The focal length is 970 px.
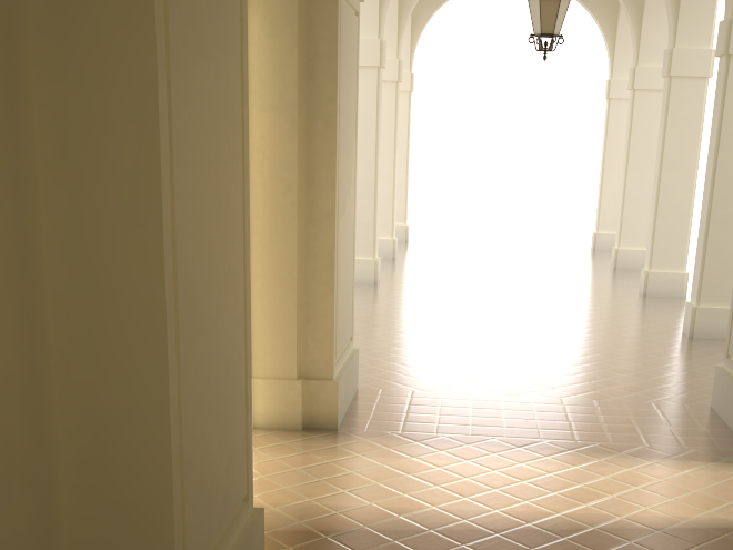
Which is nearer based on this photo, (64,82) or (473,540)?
(64,82)

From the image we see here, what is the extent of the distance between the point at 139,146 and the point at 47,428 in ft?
3.63

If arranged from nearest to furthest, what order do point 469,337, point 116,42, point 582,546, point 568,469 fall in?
point 116,42
point 582,546
point 568,469
point 469,337

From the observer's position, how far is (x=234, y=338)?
4.74 metres

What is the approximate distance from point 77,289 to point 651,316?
12256 millimetres

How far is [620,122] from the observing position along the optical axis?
24.0 metres

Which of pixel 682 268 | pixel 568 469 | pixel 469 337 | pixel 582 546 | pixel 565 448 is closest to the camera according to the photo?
pixel 582 546

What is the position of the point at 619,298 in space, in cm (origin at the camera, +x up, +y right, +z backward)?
(-39, 426, -1642)

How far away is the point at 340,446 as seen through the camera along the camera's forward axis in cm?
781

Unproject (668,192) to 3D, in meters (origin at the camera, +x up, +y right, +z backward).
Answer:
(1.36, 5.05, -16.57)

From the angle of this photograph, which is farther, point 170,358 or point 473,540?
point 473,540

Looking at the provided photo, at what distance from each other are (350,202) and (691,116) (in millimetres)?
9362

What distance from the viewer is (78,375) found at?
3747mm

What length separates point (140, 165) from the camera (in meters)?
3.62

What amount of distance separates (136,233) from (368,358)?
7.65 m

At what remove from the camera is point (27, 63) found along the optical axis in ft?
11.8

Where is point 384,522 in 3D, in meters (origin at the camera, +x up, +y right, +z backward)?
(-1.60, 0.12, -6.17)

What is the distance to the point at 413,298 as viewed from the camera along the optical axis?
1576 cm

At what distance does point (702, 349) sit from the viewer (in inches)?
481

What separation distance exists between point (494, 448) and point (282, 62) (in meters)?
3.45

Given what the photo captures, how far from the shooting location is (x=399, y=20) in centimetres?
2052

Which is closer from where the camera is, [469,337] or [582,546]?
[582,546]

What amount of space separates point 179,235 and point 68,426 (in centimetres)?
86
